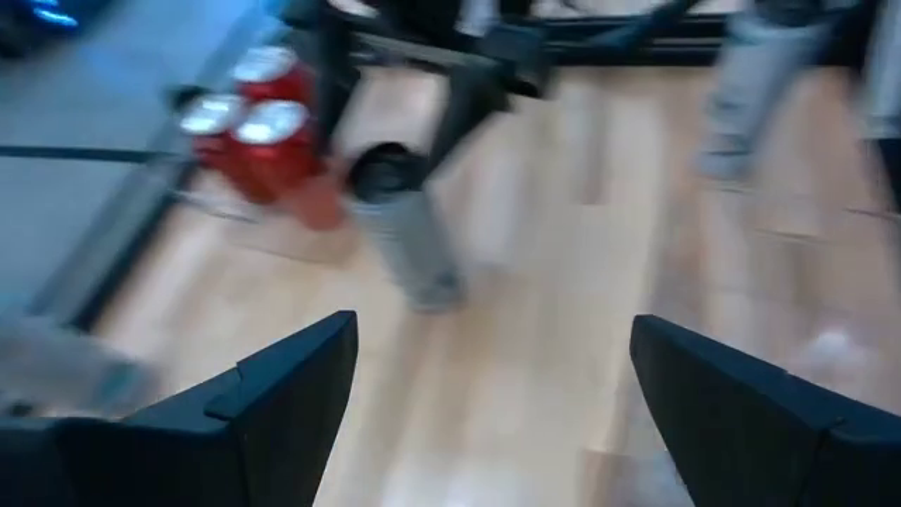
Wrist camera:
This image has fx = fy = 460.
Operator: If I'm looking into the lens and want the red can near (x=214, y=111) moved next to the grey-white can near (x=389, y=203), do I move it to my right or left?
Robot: Left
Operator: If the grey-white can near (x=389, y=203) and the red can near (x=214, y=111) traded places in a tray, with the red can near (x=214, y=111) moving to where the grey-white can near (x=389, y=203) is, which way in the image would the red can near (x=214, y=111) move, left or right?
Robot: Right
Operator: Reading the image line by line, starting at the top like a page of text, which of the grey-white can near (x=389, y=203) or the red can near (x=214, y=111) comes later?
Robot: The grey-white can
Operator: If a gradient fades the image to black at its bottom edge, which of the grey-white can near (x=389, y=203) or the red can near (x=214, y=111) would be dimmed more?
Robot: The grey-white can
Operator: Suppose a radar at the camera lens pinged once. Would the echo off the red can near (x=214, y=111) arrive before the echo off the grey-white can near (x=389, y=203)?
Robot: No
